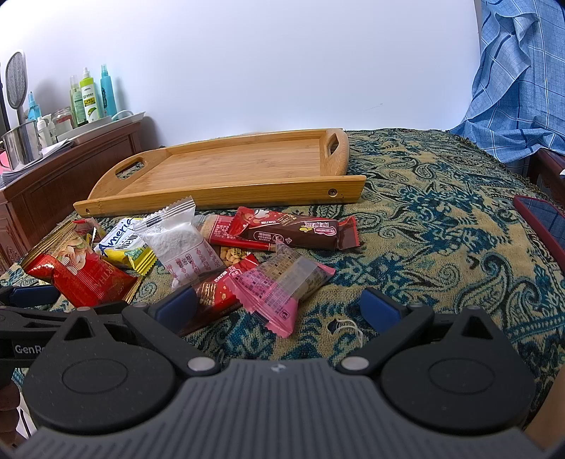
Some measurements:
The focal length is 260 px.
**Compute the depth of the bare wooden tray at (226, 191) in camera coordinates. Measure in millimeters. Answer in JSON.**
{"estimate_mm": 248}

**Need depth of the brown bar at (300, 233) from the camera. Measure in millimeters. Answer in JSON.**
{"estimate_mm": 188}

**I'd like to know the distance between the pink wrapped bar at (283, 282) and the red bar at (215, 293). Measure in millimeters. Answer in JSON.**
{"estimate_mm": 44}

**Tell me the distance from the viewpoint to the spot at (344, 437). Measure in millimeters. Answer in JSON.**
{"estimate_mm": 34}

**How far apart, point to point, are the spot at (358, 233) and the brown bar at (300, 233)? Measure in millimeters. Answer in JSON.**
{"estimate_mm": 49}

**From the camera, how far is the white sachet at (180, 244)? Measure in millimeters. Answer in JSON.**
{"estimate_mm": 163}

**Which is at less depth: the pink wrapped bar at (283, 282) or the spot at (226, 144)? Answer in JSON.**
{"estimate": "pink wrapped bar at (283, 282)"}

